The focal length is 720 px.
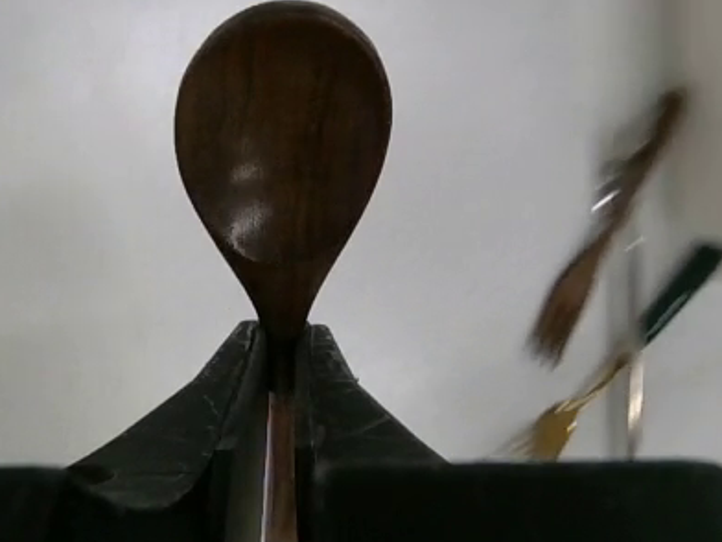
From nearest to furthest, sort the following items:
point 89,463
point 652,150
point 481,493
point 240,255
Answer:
1. point 481,493
2. point 89,463
3. point 240,255
4. point 652,150

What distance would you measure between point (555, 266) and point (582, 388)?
0.236ft

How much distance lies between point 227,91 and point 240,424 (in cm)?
4.6

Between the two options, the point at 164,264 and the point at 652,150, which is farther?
the point at 652,150

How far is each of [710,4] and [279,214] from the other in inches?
13.80

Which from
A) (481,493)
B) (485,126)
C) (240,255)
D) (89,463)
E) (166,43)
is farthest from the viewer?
(485,126)

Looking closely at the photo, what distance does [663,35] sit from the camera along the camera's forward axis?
1.223 feet

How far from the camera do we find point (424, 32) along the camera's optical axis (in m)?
0.313

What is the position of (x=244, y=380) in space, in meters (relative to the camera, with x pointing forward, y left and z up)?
(0.107, 0.018, -0.016)

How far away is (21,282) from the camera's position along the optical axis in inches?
10.17

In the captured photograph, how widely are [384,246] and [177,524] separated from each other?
0.276 meters

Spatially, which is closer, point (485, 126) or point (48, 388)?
point (48, 388)

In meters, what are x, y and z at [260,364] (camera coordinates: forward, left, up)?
(0.120, 0.017, -0.016)

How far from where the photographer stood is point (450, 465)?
0.114ft

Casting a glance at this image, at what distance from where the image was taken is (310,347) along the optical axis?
0.124 m

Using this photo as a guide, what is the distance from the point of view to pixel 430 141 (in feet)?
1.062

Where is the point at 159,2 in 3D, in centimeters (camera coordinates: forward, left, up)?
(26.2, 7.5, 10.0)

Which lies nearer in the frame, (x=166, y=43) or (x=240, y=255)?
(x=240, y=255)

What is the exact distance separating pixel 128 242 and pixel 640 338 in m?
0.279

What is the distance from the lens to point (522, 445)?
38.1 cm

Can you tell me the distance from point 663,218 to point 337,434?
35.3cm

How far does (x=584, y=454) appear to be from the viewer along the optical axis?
0.403 m

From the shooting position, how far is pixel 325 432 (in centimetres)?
8.8
